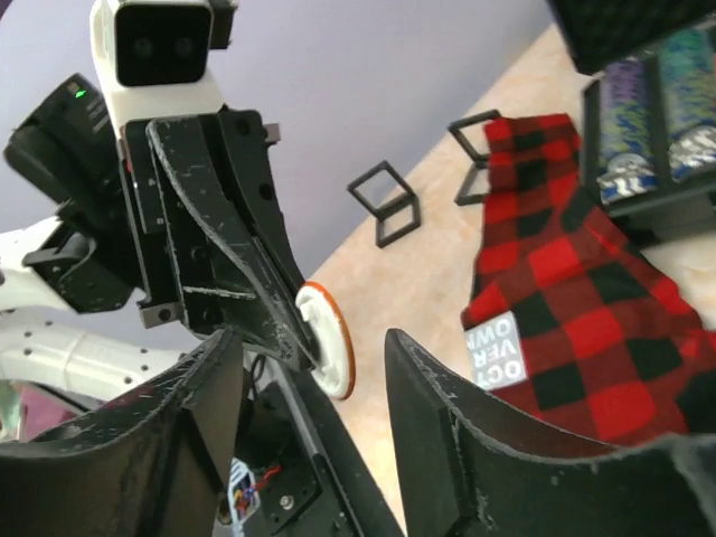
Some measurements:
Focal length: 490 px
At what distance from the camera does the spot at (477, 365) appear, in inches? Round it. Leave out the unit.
18
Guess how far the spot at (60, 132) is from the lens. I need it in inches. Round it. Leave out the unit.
10
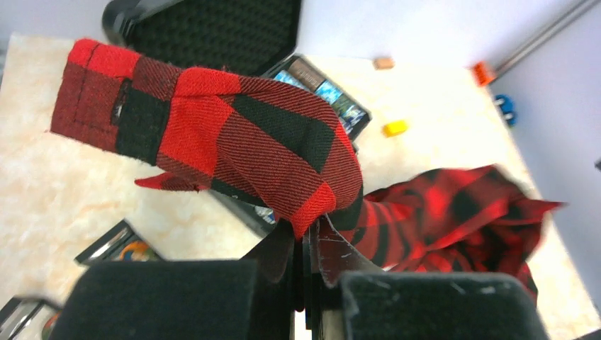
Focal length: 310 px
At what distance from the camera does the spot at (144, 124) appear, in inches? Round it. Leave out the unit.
4
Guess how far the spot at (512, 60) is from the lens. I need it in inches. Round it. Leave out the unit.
34
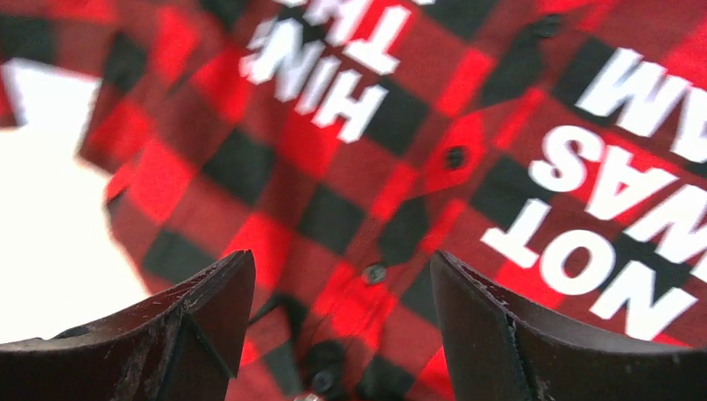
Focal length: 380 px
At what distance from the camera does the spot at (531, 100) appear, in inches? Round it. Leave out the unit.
8
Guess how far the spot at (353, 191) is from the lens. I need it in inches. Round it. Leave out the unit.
9
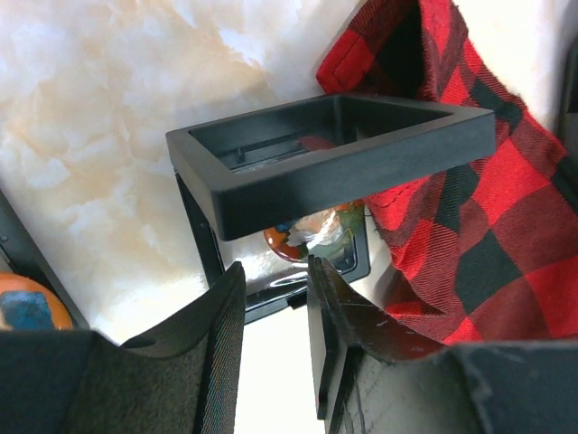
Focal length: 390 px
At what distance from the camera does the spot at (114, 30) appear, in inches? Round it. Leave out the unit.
5
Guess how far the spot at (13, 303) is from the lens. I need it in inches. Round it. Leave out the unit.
5
